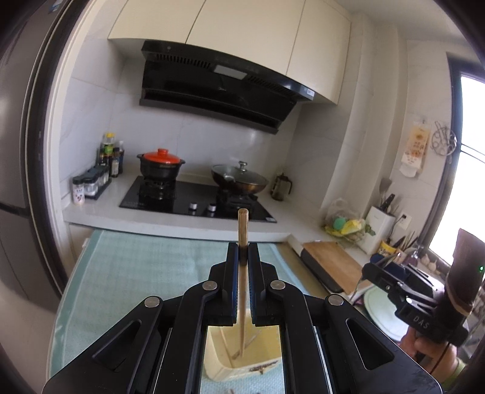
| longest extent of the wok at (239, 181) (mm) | 266 |
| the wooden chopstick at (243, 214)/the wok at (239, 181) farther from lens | wok |
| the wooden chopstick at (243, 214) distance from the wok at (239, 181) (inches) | 29.4 |
